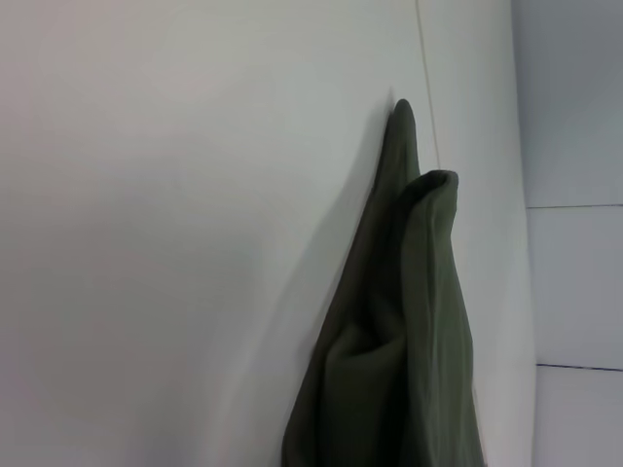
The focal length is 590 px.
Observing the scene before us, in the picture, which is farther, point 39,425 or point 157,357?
point 157,357

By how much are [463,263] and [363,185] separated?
0.811 ft

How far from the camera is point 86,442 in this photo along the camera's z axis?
0.11 m

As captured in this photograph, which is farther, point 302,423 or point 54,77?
point 302,423

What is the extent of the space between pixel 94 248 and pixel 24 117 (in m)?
0.03

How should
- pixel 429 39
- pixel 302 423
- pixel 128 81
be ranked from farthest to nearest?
pixel 429 39 > pixel 302 423 > pixel 128 81

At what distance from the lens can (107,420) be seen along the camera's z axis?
11.5 centimetres

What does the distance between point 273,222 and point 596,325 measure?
1151 millimetres

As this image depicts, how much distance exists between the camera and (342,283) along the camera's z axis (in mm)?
224

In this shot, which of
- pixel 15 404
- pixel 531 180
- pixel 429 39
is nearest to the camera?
pixel 15 404

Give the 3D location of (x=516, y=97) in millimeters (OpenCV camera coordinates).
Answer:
(319, -211, 904)

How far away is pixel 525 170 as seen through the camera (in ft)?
3.31

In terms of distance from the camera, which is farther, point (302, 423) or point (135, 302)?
point (302, 423)

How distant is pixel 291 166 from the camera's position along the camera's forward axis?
0.631 feet

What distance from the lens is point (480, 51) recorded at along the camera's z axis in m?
0.58

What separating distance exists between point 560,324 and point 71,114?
4.033 feet

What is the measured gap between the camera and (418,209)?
0.841 ft

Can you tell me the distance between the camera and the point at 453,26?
45.2cm

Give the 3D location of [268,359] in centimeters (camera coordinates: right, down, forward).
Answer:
(-1.1, 3.6, 17.5)

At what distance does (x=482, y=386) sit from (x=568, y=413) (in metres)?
0.74

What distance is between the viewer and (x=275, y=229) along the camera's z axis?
181mm

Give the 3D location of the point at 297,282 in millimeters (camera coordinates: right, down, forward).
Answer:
(-2, 15, 195)
